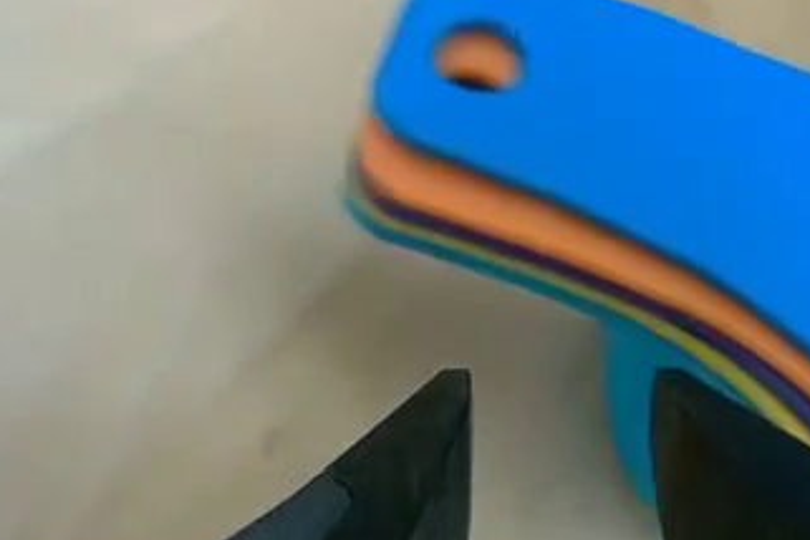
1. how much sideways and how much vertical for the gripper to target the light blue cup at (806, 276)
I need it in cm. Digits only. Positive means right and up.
[+3.2, +1.7]
